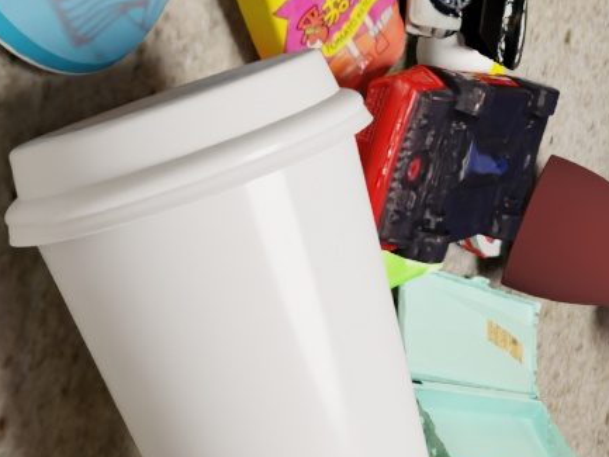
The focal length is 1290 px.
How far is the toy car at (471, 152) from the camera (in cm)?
60.5
